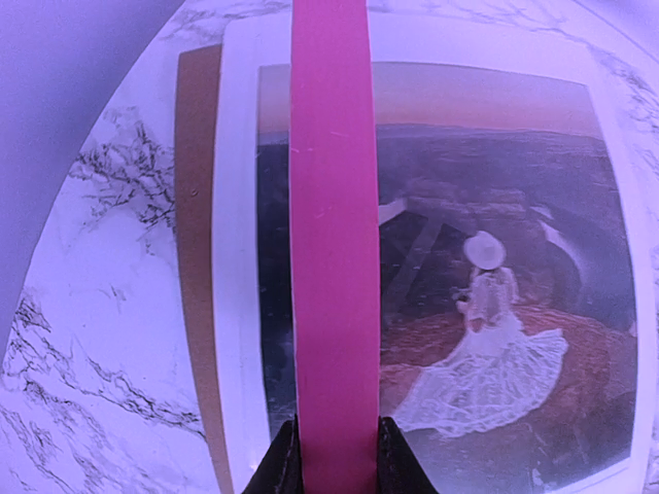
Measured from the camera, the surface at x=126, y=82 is 207 mm away.
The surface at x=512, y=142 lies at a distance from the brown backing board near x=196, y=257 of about 212 mm.
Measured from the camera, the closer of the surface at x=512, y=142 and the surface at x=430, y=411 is the surface at x=430, y=411.
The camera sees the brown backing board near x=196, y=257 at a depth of 187 mm.
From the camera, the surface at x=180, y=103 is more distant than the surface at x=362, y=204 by 111 mm.
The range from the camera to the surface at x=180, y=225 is 190 mm.
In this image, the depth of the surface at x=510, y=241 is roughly 191 mm.
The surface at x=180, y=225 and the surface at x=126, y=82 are 132 mm apart.
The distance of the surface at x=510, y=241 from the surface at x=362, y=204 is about 139 mm.
